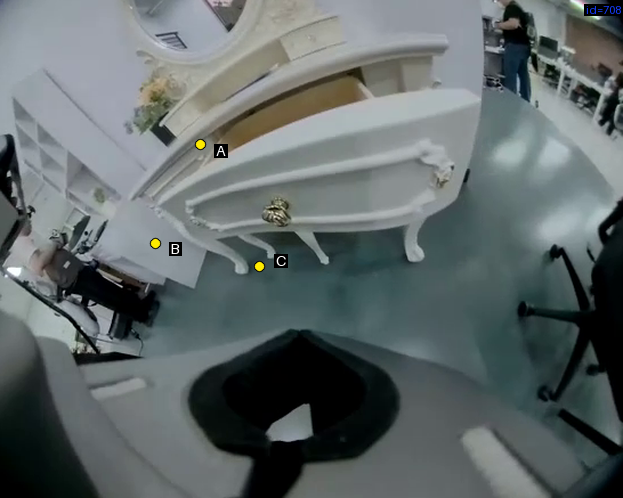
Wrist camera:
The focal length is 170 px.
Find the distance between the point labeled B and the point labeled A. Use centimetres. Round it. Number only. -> 107
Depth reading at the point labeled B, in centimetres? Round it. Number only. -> 96
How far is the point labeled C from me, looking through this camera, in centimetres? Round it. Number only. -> 109
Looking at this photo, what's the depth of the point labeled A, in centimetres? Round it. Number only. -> 33
